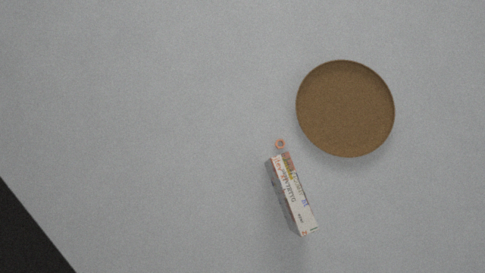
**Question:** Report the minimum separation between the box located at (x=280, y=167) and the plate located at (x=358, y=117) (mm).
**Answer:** 47

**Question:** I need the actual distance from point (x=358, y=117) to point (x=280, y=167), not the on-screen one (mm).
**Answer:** 161

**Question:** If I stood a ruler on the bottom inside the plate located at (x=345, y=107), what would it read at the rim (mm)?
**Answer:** 9

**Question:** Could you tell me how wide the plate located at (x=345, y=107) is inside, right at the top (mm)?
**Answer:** 142

